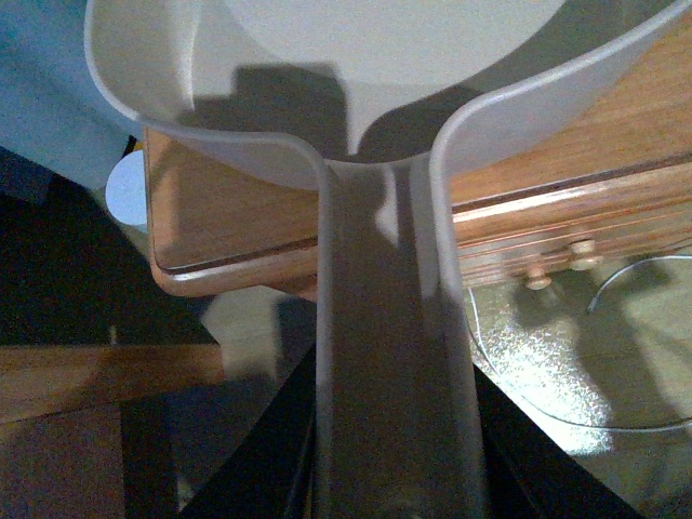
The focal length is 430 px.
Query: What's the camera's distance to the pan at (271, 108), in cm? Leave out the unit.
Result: 19.2
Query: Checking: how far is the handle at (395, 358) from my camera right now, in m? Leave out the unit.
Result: 0.090
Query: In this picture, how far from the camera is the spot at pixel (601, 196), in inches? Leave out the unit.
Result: 6.6
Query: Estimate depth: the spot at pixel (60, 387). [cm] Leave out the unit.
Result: 39.8
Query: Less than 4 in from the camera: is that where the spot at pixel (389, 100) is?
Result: no
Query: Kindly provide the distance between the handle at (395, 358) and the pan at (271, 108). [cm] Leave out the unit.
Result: 14.2
